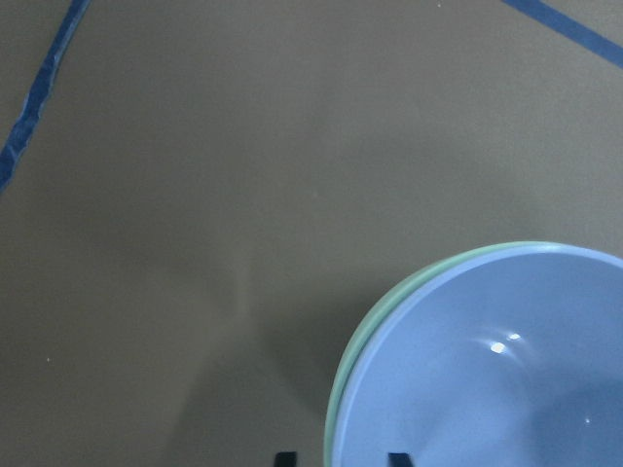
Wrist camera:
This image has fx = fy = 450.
- What distance separates the blue bowl at <506, 389> from the surface at <455, 119>?
- The straight-line distance between the blue bowl at <506, 389> and the surface at <455, 119> is 135 mm.
- Compute the norm of the vector from the surface at <274, 424> to the surface at <316, 29>.
- The real-world distance between the surface at <274, 424> and the surface at <316, 29> is approximately 199 mm.
- please estimate depth for the blue bowl at <506, 389>
- Along the camera's viewing axis, the blue bowl at <506, 389> is 213 mm out.
- Estimate the camera's range to the surface at <383, 34>.
- The surface at <383, 34> sits 226 mm from the camera.
